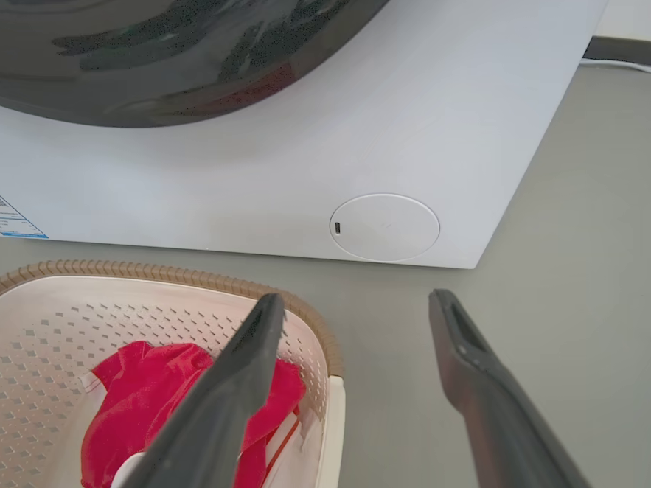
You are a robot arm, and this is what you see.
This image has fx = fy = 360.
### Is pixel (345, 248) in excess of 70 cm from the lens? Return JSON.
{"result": false}

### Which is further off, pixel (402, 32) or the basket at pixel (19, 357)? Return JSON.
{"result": "basket at pixel (19, 357)"}

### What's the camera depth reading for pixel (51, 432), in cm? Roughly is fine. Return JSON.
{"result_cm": 33}

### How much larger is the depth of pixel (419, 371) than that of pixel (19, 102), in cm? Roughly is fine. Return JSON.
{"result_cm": 14}

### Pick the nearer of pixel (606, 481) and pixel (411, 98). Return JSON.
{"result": "pixel (411, 98)"}

